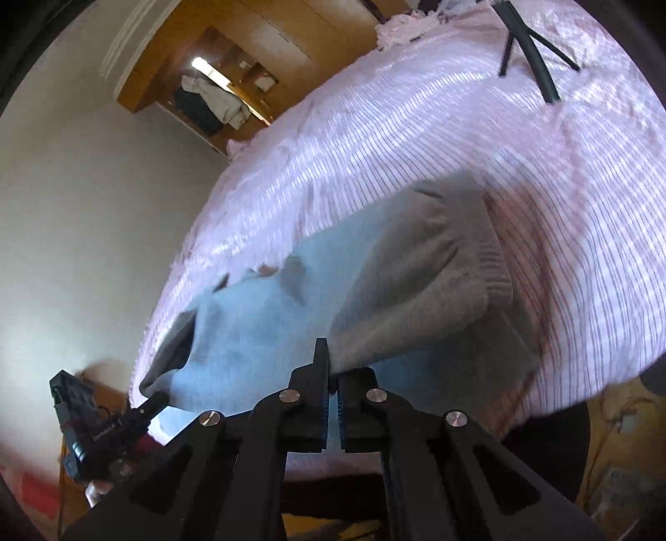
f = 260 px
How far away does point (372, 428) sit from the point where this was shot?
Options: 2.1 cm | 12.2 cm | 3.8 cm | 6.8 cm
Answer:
6.8 cm
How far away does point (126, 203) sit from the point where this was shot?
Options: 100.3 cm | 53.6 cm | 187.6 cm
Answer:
187.6 cm
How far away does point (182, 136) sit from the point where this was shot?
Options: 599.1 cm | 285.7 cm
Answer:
285.7 cm
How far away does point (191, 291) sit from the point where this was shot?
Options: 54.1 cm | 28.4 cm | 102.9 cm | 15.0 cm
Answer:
54.1 cm
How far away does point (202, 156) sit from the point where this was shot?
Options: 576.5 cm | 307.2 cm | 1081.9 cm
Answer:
307.2 cm
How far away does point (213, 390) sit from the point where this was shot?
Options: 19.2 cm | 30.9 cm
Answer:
19.2 cm
